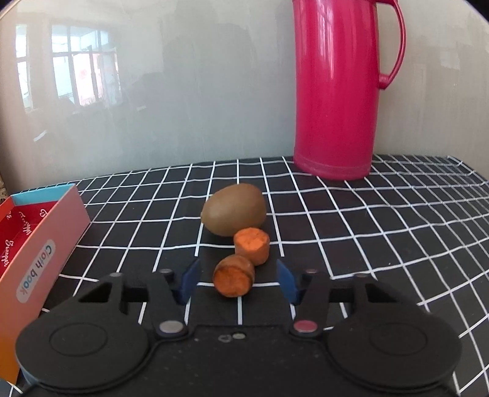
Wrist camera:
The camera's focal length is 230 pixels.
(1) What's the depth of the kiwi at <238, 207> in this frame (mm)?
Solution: Approximately 200 mm.
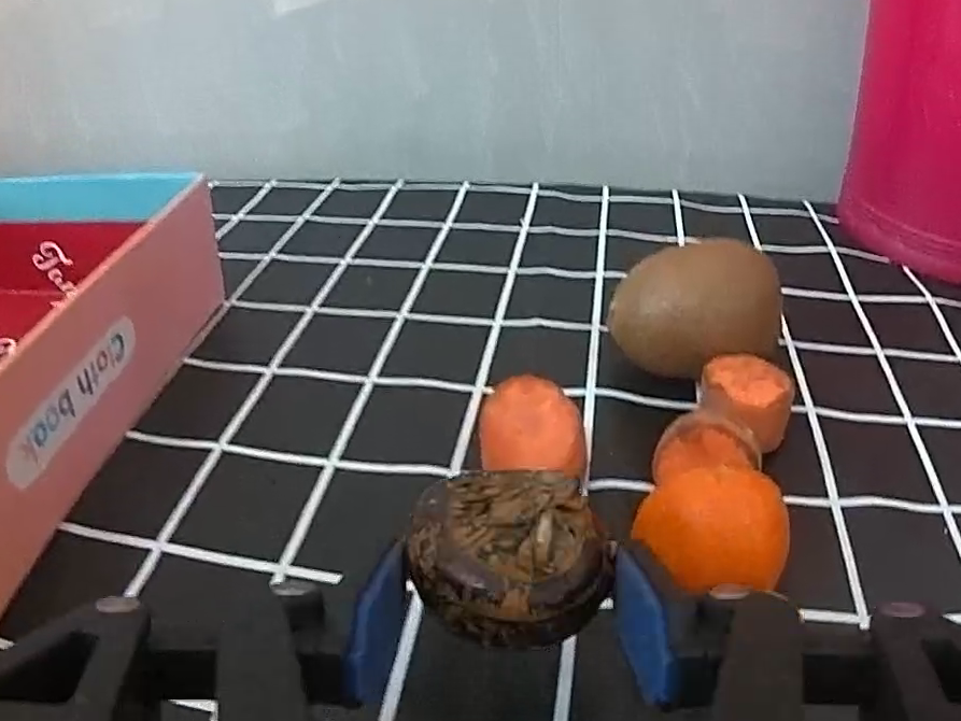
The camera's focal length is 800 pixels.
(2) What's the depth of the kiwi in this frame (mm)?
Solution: Approximately 259 mm.
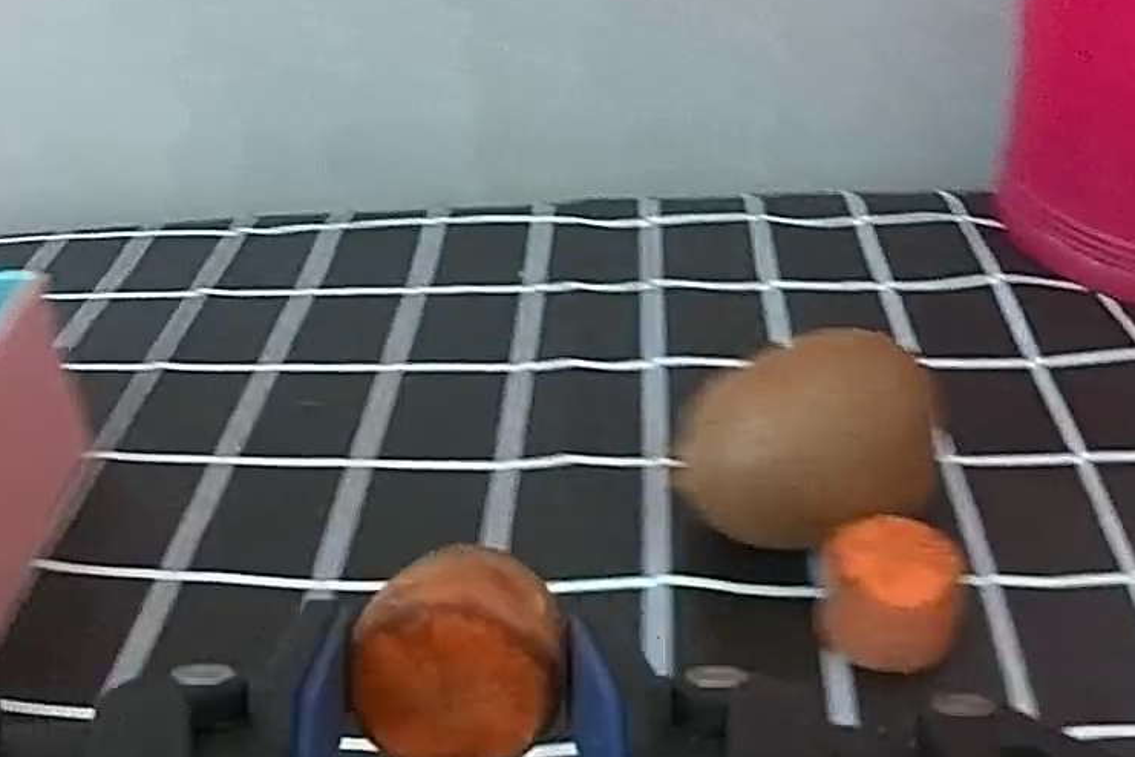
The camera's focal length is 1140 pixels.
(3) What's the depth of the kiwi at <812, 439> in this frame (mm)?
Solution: Approximately 234 mm.
